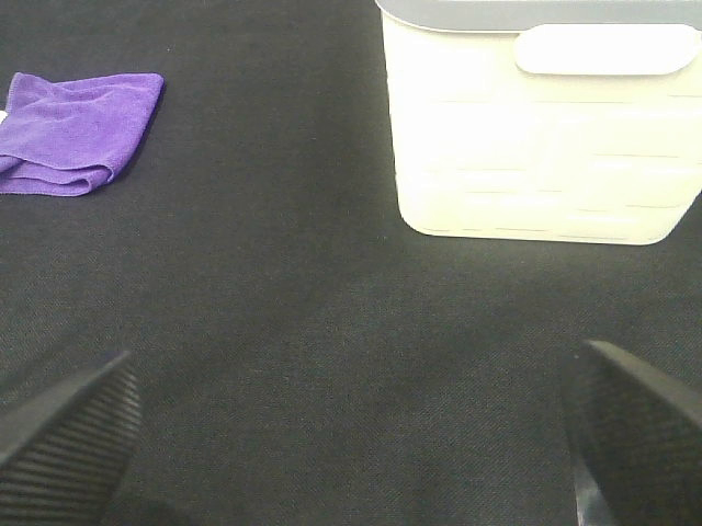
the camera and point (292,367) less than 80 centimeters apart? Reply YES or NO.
YES.

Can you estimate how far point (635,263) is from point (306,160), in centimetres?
28.8 centimeters.

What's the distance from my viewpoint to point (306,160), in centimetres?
50.9 centimeters.

